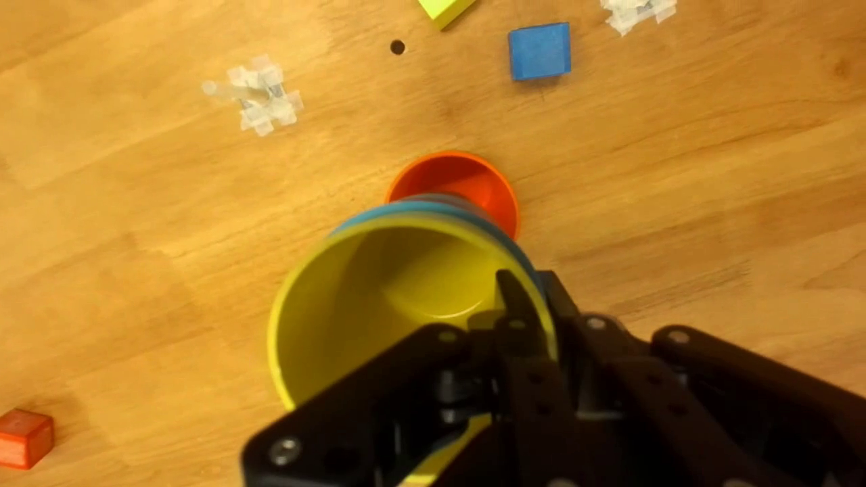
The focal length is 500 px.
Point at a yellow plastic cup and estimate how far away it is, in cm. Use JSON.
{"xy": [398, 274], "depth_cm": 23.3}
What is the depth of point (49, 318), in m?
0.422
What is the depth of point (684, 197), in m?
0.353
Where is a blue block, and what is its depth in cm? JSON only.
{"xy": [539, 44], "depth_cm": 29.9}
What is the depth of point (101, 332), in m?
0.423
